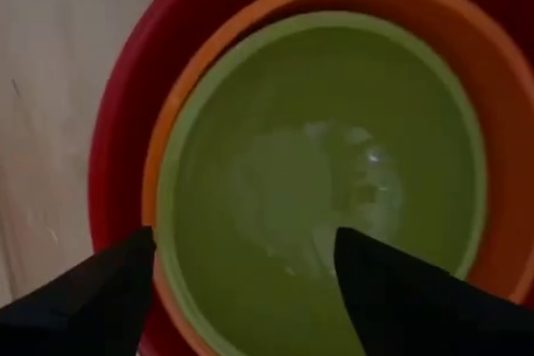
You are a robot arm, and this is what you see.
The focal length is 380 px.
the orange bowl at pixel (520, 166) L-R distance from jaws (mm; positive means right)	+155
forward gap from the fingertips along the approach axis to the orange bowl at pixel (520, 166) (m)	0.100
